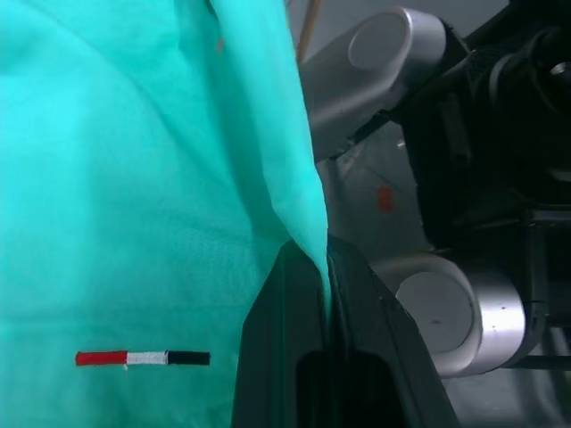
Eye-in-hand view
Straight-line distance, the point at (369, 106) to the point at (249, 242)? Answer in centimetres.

About 28.1 centimetres, straight-line.

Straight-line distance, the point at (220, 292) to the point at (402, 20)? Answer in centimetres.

About 31.3 centimetres, straight-line.

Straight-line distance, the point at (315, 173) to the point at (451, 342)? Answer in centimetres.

About 23.9 centimetres, straight-line.

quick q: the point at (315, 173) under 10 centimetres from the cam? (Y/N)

Y

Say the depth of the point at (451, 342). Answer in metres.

I'd estimate 0.257 metres.

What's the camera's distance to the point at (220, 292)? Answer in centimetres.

Roughly 10.0 centimetres.

